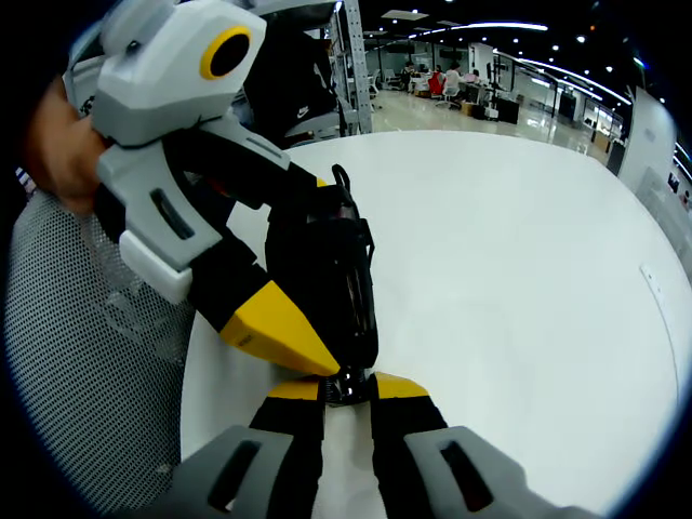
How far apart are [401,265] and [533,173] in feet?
1.08

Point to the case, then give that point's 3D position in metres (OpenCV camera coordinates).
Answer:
(324, 265), at (-0.010, -0.001, 0.090)

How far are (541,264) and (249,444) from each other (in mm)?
242

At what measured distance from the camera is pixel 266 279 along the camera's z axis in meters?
0.08

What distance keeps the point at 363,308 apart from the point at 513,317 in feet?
0.40

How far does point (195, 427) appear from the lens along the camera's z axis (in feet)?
0.34

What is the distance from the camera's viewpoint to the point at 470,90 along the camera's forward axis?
9.377 ft

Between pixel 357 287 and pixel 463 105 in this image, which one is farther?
pixel 463 105

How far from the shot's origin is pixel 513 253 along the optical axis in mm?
171

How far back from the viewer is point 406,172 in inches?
10.93

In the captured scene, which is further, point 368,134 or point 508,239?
point 368,134

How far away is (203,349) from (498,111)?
15.939 feet

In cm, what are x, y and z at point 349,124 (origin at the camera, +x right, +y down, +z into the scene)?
(-0.1, -56.4, 77.8)

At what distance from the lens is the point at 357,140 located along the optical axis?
0.39 metres

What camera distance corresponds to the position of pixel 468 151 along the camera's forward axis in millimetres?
320

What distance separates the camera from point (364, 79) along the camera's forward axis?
632mm

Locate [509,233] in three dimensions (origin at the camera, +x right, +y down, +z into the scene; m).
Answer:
(0.160, -0.035, 0.188)

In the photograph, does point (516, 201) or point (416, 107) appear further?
point (416, 107)
